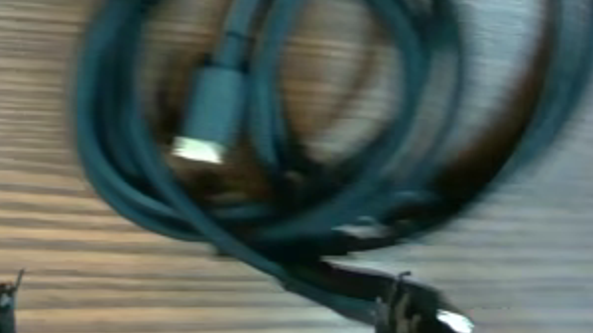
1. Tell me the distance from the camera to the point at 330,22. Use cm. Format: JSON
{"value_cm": 17.0}
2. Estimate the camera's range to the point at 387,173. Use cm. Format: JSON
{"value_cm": 19.2}
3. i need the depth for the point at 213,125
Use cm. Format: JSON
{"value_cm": 16.4}
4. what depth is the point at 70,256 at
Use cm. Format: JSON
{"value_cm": 17.6}
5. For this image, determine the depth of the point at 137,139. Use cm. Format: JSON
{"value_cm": 15.7}
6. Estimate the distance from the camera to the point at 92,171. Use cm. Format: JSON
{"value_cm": 16.0}
